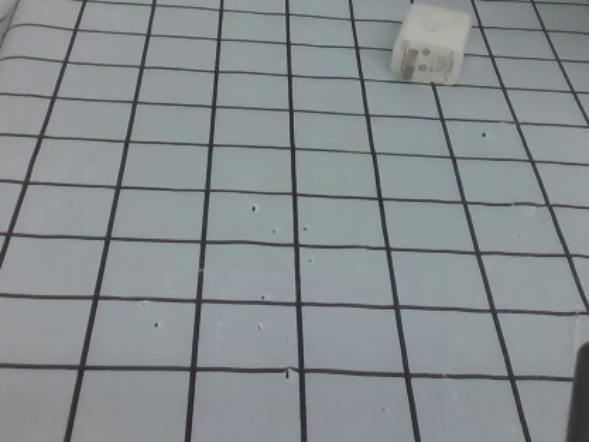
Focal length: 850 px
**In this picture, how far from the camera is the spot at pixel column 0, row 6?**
66.5 centimetres.

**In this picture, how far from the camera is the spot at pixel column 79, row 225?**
47.8 centimetres.

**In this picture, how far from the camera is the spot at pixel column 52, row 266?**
45.4 centimetres.

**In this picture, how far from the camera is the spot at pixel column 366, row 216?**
49.9 centimetres.

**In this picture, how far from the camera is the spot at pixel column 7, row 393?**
39.3 centimetres.

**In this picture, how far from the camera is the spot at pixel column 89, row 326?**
42.5 centimetres.

